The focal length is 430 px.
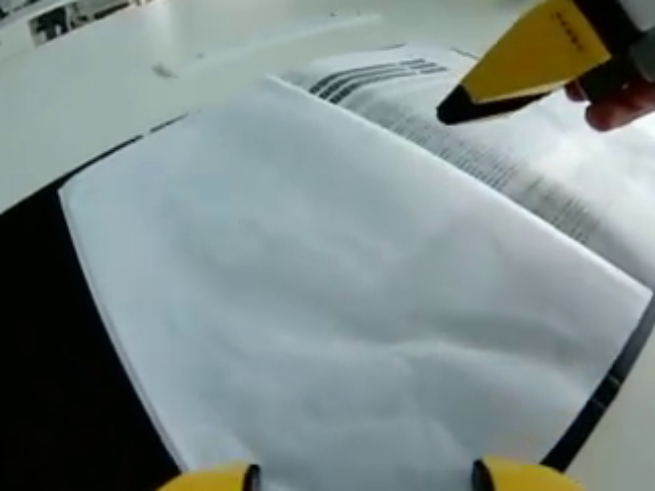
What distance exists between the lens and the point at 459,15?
532 mm

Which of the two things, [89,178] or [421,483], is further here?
[89,178]

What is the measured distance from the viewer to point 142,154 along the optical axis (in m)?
0.264

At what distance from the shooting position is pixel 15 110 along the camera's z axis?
398 mm

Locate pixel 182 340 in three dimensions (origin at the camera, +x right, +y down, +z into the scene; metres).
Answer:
(-0.057, 0.036, 0.157)

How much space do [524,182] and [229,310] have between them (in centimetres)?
16.1

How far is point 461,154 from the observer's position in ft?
0.751

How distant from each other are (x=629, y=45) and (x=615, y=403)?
0.421 ft

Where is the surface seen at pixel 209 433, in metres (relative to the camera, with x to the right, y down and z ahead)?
(-0.041, 0.062, 0.129)

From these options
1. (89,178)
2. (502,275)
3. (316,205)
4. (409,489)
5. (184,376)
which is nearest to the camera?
(409,489)

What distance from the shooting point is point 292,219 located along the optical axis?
0.201m

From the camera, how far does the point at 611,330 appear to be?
14.2 centimetres

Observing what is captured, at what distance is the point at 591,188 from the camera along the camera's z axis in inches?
8.05

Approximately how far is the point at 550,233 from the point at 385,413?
118mm

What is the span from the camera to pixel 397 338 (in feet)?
0.494

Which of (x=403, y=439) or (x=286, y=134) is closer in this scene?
(x=403, y=439)

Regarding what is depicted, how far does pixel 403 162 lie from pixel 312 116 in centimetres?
7.6

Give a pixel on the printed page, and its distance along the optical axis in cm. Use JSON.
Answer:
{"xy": [563, 170], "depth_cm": 21.8}
